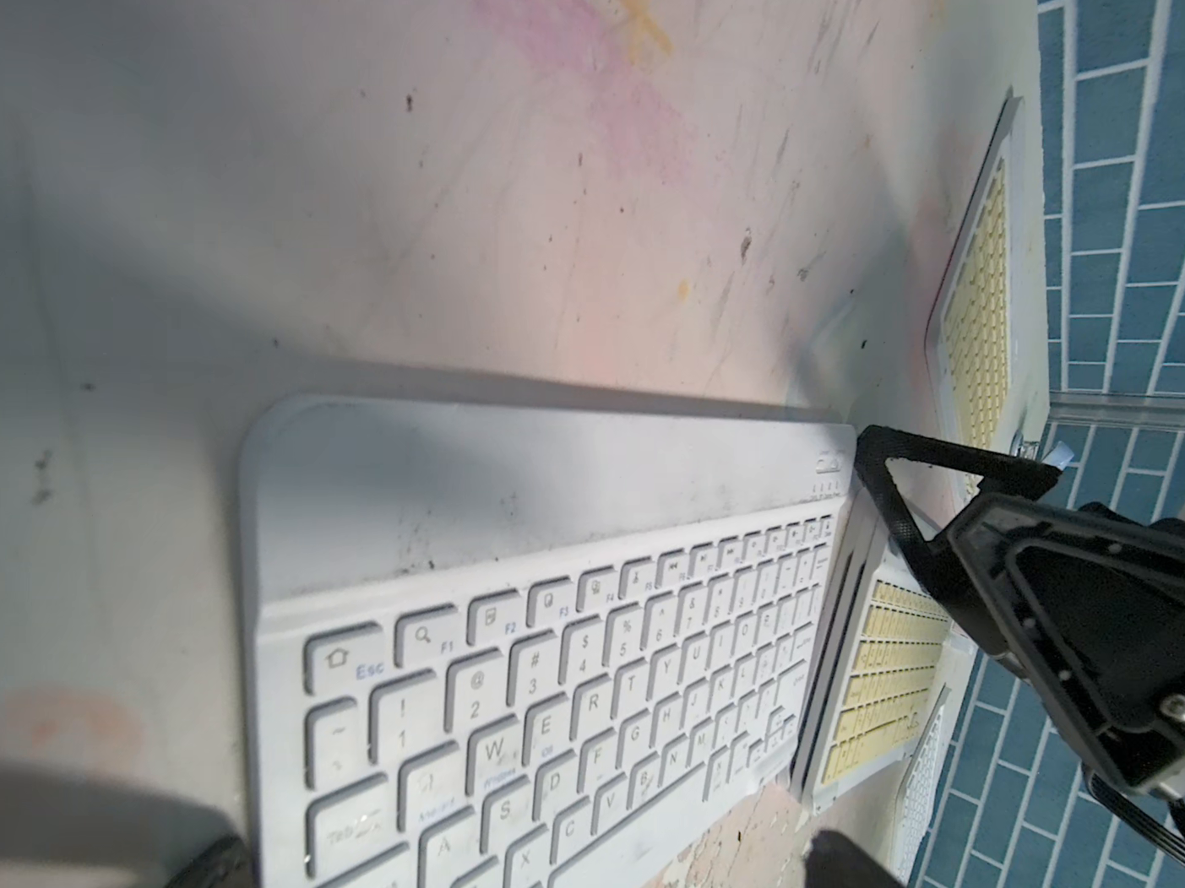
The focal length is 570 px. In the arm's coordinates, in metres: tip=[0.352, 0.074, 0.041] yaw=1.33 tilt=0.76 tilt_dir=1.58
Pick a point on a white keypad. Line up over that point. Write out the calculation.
White keypad: at (526, 680)
Going straight down, the gripper lands at: (431, 750)
Error right in the image ~ 0.027 m
Error up in the image ~ 0.004 m
Image right, in the arm's axes = (cos(yaw), sin(yaw)) = (cos(1.33), sin(1.33)) = (0.238, 0.971)
Image up, in the arm's axes = (-sin(yaw), cos(yaw)) = (-0.971, 0.238)
Move = error right * image right + error up * image up = 0.027 * (0.238, 0.971) + 0.004 * (-0.971, 0.238) = (0.003, 0.027) m
Goal = tip + move = (0.352, 0.074) + (0.003, 0.027) = (0.355, 0.101) m
Length of the move = sqrt(0.003**2 + 0.027**2) = 0.027 m
Already lined up (within 0.02 m)? 0.027 >= 0.02, so no
